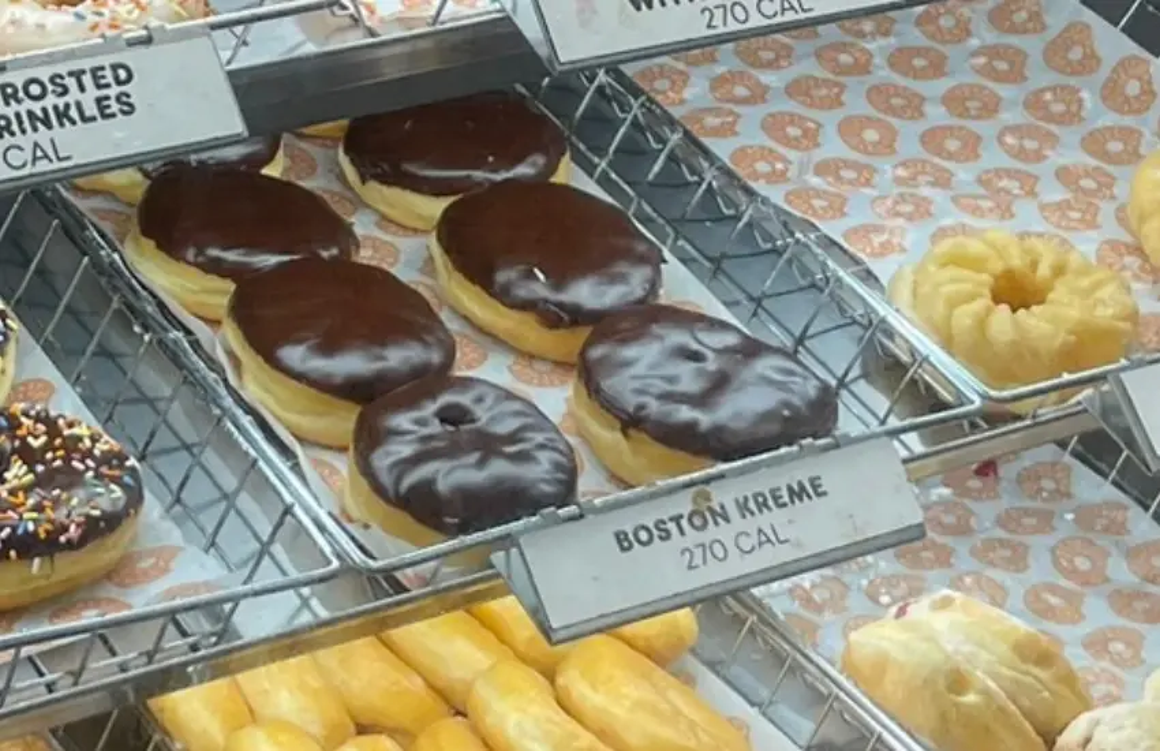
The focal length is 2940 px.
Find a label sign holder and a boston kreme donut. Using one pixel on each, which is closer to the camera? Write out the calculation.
Label sign holder: pixel (710, 537), depth ≈ 93.5 cm
Boston kreme donut: pixel (689, 395), depth ≈ 106.2 cm
Comparison: 93.5 < 106.2
Answer: label sign holder
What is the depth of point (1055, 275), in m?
1.205
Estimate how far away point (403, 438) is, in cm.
103.2
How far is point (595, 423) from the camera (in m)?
1.071
